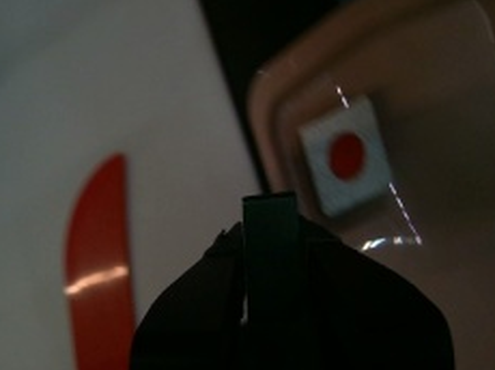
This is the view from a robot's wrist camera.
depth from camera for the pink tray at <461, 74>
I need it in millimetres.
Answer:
The pink tray at <461, 74> sits about 183 mm away.
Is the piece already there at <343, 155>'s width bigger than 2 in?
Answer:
no
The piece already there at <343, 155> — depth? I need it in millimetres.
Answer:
182 mm or so.
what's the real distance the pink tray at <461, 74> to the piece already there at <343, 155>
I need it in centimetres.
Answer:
7.4 cm
